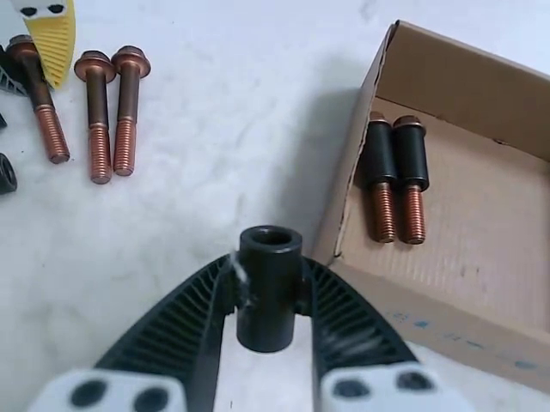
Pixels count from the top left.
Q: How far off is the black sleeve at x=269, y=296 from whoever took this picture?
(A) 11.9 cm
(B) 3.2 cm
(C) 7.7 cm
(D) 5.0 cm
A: A
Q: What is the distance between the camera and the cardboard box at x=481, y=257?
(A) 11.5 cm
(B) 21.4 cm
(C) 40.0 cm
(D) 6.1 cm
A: B
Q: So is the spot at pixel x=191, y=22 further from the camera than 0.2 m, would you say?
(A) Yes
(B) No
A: A
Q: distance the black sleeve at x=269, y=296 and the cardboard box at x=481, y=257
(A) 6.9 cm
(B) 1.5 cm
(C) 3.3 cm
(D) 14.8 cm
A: D
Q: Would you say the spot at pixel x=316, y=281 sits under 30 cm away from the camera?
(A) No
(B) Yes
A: B
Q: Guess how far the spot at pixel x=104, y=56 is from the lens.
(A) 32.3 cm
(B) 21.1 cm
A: B
